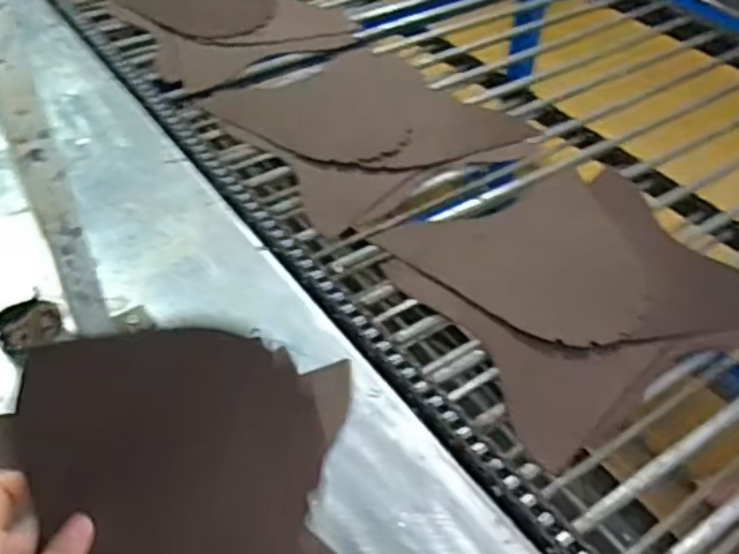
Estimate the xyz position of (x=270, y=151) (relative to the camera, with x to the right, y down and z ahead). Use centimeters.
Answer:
(-12.1, -15.3, 92.4)

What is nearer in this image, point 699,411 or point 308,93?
point 699,411

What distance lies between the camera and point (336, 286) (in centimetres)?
75.1

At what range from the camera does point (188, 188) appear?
825mm

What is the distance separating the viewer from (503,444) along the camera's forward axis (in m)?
0.625

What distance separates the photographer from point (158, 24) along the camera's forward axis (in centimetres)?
110.3

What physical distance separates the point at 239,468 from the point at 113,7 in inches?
34.31

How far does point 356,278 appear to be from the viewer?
761 millimetres

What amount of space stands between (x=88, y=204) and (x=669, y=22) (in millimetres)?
921

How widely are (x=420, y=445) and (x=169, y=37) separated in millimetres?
751

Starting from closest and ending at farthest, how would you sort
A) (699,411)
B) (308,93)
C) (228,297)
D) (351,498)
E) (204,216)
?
(351,498) < (699,411) < (228,297) < (204,216) < (308,93)

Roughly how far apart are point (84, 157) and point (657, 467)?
2.206ft

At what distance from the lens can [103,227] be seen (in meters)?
0.783

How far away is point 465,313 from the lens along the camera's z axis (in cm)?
73.0

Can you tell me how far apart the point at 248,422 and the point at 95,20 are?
2.710ft

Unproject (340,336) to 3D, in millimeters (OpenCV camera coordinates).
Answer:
(-26, 54, 689)

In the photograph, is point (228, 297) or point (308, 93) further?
point (308, 93)

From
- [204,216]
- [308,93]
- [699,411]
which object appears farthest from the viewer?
[308,93]

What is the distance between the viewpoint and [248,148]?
3.027 ft

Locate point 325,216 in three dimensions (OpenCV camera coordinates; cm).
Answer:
(-4.8, -6.6, 82.7)

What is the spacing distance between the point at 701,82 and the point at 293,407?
870 millimetres

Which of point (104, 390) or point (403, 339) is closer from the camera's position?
point (104, 390)

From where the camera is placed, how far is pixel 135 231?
2.559 ft
